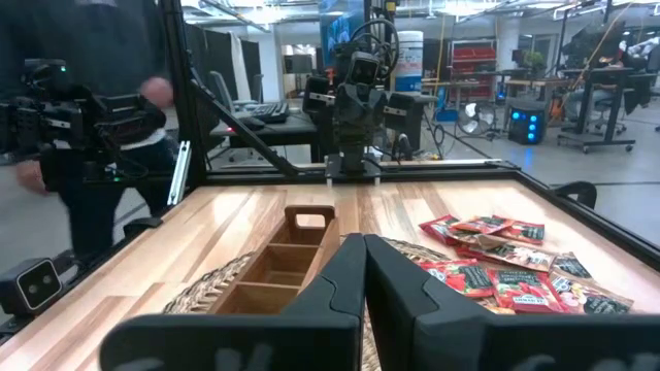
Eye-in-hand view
the red strawberry tea sachet located at x=464, y=276 lateral side - right
gripper-frame vertical shift to the red strawberry tea sachet located at x=464, y=276 - 18.1 cm down
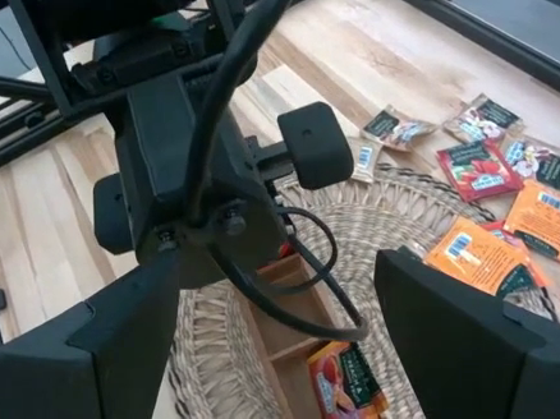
the red strawberry sachet located at x=482, y=176 lateral side - right
